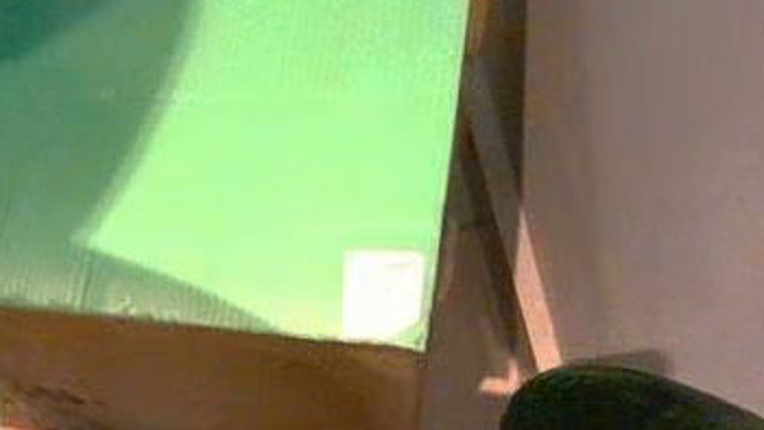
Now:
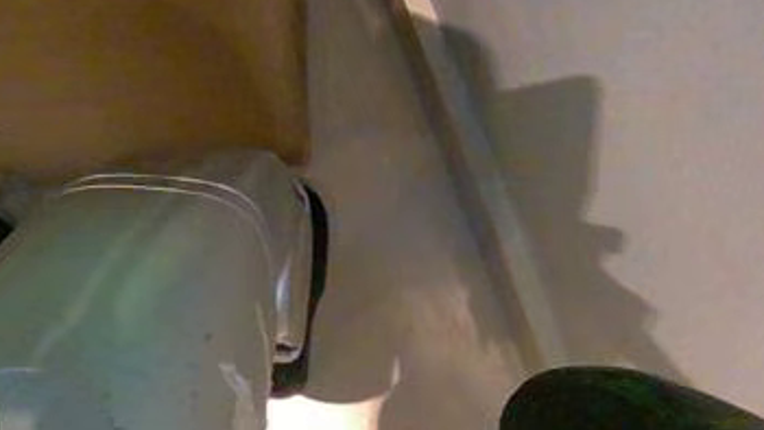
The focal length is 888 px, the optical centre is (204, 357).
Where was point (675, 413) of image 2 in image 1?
on the gripper
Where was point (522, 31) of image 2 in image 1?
out of view
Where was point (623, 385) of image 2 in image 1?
on the gripper
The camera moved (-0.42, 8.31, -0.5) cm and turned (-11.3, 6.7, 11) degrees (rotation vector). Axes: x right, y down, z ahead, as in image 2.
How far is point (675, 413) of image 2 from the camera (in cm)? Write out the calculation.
In image 1: it moves with the camera, so can't triangulate
Depth by eye ≈ 8.1 cm
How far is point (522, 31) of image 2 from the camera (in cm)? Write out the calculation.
In image 1: out of view, so can't triangulate
Depth by eye ≈ 46.5 cm
